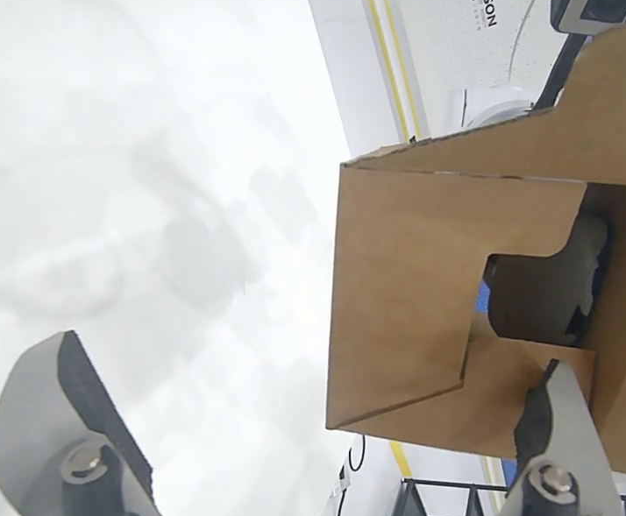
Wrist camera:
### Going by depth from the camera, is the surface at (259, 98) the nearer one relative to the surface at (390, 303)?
No

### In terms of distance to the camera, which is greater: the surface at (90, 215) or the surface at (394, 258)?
surface at (90, 215)

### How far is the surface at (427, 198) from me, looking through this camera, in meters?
0.099

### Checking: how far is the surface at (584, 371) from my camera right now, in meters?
0.113

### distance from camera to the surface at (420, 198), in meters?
0.099

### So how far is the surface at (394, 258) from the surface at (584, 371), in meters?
0.067

